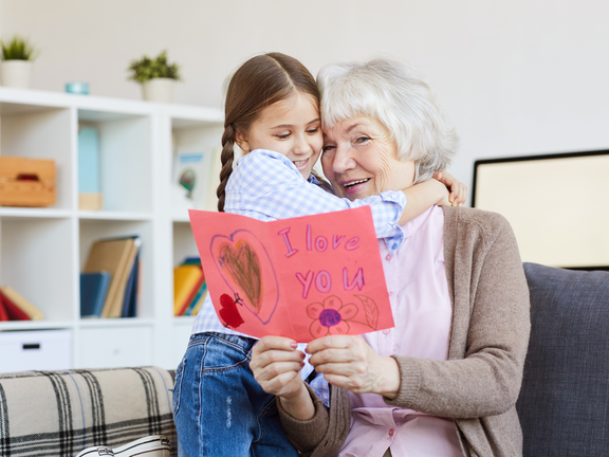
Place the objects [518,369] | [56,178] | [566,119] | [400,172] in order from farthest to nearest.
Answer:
[56,178], [566,119], [400,172], [518,369]

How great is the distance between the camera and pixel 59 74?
13.9 feet

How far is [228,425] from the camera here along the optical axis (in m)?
1.16

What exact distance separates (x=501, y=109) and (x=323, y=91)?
154 cm

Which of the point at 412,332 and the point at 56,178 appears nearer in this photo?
the point at 412,332

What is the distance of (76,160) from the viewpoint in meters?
3.10

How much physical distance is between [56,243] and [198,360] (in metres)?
2.11

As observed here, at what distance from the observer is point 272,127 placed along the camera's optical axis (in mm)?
1389

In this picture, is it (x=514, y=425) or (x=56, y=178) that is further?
(x=56, y=178)

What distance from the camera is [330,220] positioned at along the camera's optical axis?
96cm

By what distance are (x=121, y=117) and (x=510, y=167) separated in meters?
1.70

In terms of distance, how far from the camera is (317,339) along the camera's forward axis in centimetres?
102

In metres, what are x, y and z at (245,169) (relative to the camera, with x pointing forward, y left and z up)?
(1.28, 0.10, 0.10)

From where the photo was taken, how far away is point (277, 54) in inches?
57.6

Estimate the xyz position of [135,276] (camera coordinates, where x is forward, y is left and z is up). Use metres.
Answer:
(3.28, 0.74, -0.21)

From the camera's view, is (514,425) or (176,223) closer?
(514,425)

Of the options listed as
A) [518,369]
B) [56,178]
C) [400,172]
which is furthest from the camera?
[56,178]

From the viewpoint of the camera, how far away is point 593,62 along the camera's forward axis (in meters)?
2.56

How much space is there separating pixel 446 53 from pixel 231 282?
216cm

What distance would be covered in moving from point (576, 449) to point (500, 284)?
422 millimetres

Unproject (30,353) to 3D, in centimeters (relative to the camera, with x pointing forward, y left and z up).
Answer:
(294, 108, -49)

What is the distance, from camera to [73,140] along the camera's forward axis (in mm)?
3093

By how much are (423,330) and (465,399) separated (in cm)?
19
